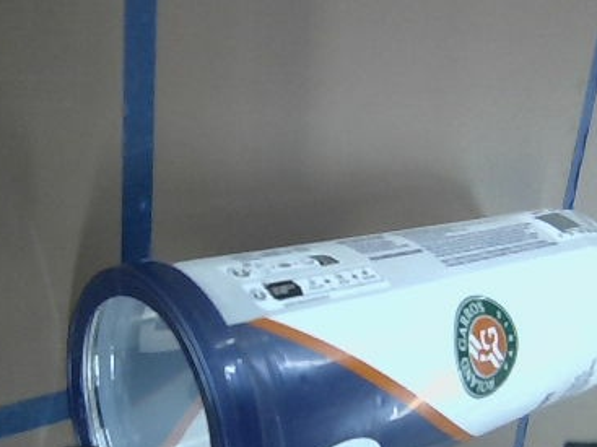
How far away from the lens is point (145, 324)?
197mm

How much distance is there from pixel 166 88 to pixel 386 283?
82 millimetres

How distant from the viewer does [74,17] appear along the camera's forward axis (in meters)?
0.193

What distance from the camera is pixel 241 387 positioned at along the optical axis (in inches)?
6.53

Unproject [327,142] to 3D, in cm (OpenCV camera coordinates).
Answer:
(1.0, -2.8, 26.2)

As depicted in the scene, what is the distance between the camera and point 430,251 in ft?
0.767

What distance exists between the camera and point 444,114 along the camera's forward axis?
29.9 cm

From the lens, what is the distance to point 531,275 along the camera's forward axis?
248 millimetres

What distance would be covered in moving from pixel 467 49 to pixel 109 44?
150 mm

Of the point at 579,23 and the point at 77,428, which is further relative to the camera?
the point at 579,23

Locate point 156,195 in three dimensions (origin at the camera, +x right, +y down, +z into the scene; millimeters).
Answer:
(-41, -8, 222)

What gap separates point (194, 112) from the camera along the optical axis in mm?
223

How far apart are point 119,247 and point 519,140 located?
0.194 m

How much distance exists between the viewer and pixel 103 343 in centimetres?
20.4

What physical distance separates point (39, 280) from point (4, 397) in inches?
1.35

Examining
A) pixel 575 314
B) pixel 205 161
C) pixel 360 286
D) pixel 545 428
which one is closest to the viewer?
pixel 360 286

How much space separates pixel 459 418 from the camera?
8.58 inches

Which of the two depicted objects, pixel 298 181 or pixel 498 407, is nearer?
pixel 498 407

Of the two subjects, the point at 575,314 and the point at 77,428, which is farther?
the point at 575,314

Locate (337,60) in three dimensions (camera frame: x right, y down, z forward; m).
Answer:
(0.013, -0.053, 0.255)

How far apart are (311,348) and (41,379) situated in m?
0.083

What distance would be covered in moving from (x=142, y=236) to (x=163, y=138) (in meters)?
0.029

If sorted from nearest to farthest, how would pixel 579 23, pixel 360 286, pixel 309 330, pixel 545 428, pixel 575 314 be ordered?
pixel 309 330, pixel 360 286, pixel 575 314, pixel 579 23, pixel 545 428
